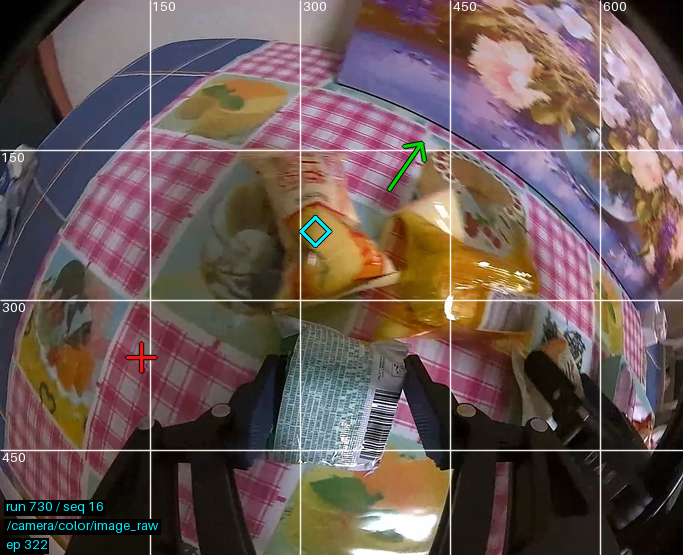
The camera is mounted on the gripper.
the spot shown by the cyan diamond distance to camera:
110 mm.
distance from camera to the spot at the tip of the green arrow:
196 mm.
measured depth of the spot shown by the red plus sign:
112 mm.
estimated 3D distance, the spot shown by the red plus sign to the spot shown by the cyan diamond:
118 mm.
